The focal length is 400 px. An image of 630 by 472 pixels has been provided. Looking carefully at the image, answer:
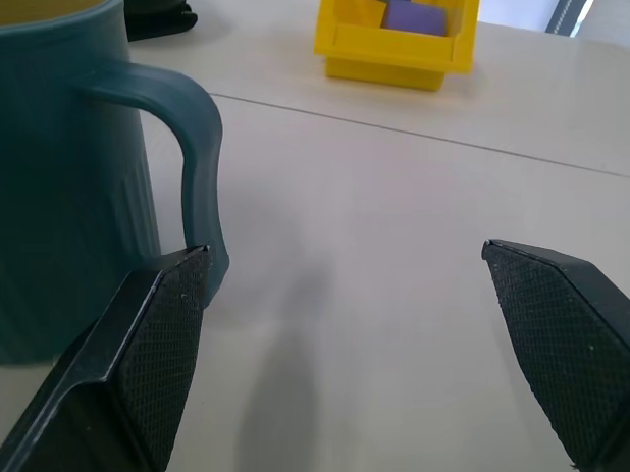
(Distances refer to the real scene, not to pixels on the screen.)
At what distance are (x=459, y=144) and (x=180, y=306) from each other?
251 millimetres

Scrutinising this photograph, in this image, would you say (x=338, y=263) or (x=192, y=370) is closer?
(x=192, y=370)

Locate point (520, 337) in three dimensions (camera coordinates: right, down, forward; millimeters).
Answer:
(44, 22, 86)

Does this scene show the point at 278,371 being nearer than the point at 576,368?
No

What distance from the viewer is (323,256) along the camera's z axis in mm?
176

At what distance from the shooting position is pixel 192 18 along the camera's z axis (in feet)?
1.244

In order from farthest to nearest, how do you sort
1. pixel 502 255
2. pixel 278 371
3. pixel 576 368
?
pixel 278 371
pixel 502 255
pixel 576 368

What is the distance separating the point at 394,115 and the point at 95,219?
0.787 ft

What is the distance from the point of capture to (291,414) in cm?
12.7

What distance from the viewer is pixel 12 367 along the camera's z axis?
4.91 inches

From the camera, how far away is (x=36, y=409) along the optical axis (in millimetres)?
52

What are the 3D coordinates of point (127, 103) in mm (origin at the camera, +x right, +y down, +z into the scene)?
(-42, -30, 90)

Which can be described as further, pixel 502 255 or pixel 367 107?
pixel 367 107

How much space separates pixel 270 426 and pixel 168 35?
0.366 meters

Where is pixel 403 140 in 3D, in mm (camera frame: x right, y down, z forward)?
(60, -66, 277)

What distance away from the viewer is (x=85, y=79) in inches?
3.47

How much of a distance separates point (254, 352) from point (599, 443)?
102 millimetres

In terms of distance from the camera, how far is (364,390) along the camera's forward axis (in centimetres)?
13.5

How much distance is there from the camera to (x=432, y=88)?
0.333 meters

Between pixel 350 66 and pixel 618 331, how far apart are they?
0.303 metres

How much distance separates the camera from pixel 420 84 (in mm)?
330

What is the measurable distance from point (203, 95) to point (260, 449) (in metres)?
0.102

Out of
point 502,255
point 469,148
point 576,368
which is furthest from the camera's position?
point 469,148
